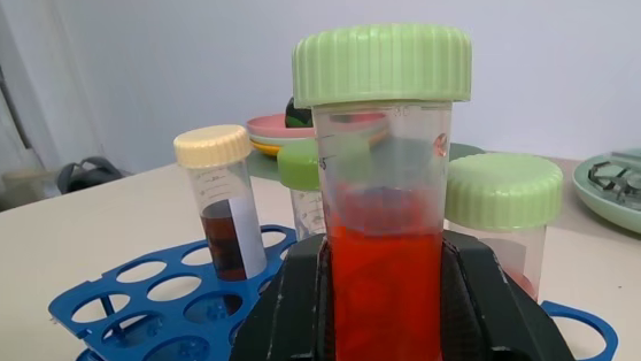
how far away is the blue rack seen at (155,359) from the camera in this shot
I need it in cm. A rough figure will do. approximately 19cm
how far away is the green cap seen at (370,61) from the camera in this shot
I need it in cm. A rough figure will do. approximately 7cm
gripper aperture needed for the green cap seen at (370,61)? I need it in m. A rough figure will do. approximately 0.01m
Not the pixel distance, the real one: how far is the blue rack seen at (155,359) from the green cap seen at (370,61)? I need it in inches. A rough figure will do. approximately 6in
